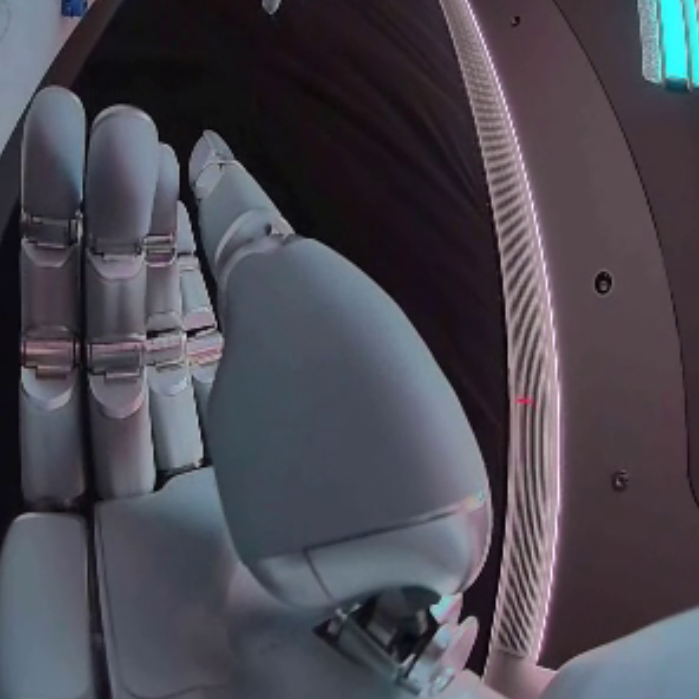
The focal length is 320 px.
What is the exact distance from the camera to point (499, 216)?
1.876 metres

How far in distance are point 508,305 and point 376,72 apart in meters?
1.233

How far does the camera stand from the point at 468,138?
188.2cm

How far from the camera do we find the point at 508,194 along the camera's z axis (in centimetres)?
182.2

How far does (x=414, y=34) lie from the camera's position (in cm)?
166.4

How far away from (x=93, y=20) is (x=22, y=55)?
18.7cm

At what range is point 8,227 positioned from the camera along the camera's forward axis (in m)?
0.177

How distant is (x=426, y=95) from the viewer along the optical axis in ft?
5.145

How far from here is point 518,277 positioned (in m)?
1.759

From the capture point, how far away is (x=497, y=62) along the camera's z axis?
183.3 cm

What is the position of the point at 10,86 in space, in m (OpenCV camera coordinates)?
(-0.244, -0.151, 0.104)

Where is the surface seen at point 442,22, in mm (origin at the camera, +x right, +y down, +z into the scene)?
(975, -2140, 2131)

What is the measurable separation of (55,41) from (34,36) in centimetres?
4.4

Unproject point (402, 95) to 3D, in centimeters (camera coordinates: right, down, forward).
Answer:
(32.0, -97.8, 138.2)

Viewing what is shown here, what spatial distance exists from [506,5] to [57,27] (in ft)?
9.081

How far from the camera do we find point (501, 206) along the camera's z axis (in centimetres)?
186.7
